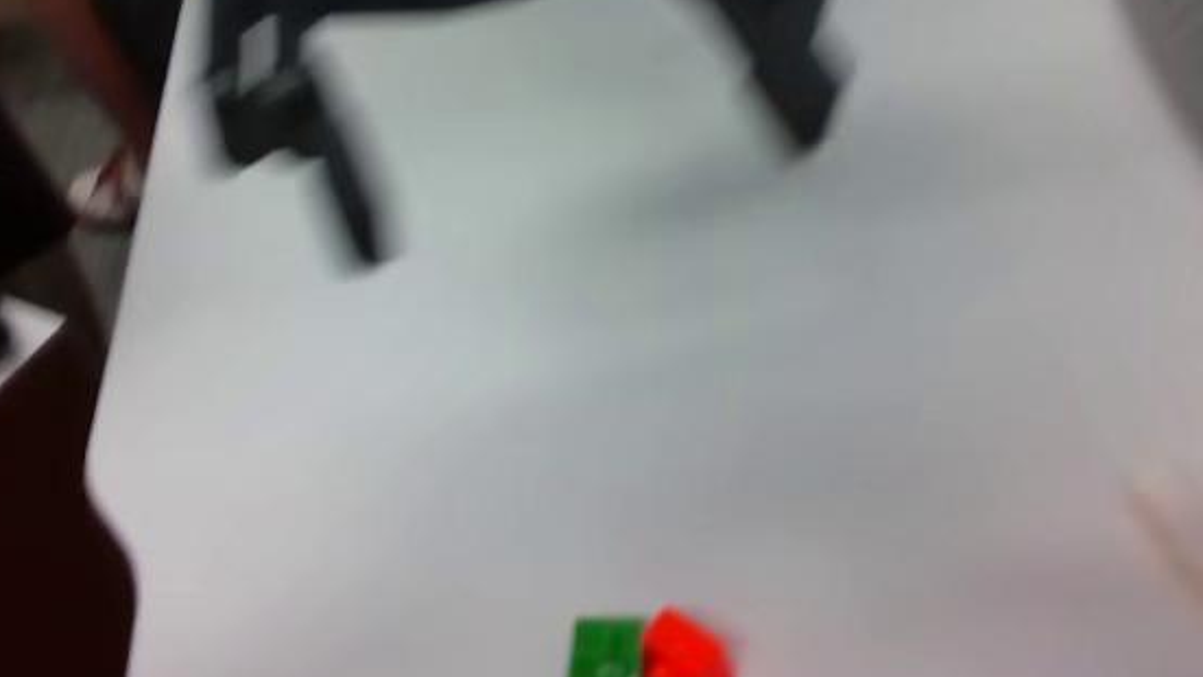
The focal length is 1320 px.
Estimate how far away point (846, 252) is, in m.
0.376
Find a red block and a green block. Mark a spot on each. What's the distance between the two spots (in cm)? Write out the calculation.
Red block: at (686, 658), depth ≈ 28.3 cm
Green block: at (614, 658), depth ≈ 29.0 cm
Offset across the image ≈ 1.5 cm
Depth offset = 29.0 − 28.3 = 0.7 cm
Distance = √(offset across the image² + depth offset²) = √(1.5² + 0.7²) = 1.7 cm
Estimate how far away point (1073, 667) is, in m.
0.272
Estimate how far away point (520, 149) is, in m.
0.453
